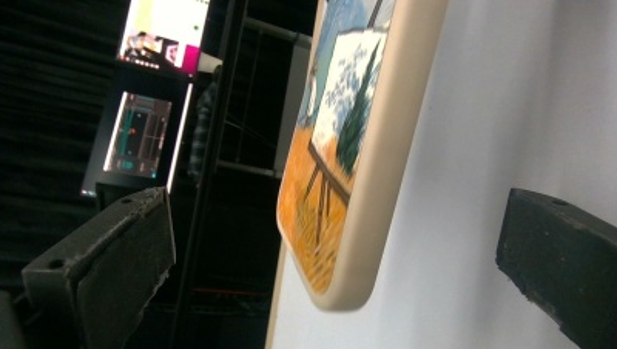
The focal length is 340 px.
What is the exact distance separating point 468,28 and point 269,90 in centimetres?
183.2

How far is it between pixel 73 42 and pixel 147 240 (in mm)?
2247

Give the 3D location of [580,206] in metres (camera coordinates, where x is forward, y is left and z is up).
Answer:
(0.128, -0.105, -0.012)

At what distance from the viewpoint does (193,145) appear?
4.006ft

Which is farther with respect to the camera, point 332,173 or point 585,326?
point 332,173

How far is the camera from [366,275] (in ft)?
0.284

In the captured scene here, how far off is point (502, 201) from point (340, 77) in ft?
0.359

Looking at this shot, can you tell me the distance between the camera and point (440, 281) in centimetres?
18.6

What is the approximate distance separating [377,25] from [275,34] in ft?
6.665

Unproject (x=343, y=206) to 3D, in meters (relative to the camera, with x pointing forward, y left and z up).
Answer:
(0.087, -0.009, -0.008)

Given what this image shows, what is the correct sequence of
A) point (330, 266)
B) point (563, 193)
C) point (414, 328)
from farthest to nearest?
1. point (414, 328)
2. point (563, 193)
3. point (330, 266)

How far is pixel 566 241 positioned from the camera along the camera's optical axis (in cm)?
7.0

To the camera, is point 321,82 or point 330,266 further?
point 321,82

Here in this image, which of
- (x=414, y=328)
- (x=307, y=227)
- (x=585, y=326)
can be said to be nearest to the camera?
(x=585, y=326)

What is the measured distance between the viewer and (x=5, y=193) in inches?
65.81

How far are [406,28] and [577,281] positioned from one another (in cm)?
6.3

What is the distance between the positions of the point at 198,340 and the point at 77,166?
1183 millimetres

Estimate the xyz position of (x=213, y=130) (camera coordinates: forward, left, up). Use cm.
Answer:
(115.1, 32.6, 15.1)

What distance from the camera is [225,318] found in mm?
1276

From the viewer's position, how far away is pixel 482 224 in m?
0.168

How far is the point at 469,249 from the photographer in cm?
17.2

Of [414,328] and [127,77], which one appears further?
[127,77]

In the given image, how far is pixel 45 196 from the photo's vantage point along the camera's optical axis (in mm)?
1718
